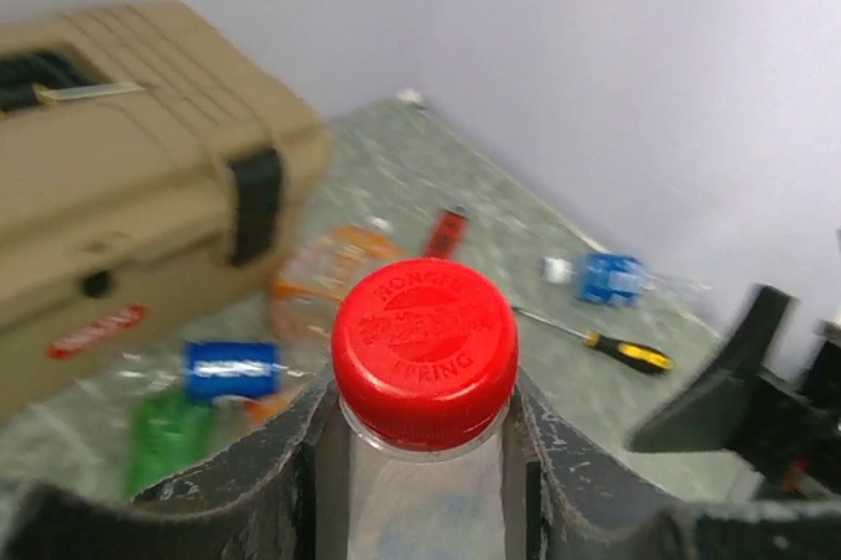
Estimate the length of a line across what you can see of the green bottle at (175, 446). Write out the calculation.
Physical size ≈ 5.6 cm
Endpoints: (132, 442), (207, 449)
Size in the image = sqrt((207 - 132)^2 + (449 - 442)^2) = 75 px
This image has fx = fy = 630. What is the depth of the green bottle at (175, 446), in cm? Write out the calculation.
Depth = focal length * physical size / size in the image = 630 * 5.6 / 75 = 47.0 cm
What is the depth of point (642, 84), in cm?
79.1
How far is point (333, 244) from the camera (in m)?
0.68
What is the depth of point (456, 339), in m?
0.10
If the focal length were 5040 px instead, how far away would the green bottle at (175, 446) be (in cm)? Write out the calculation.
Depth = focal length * physical size / size in the image = 5040 * 5.6 / 75 = 376.3 cm
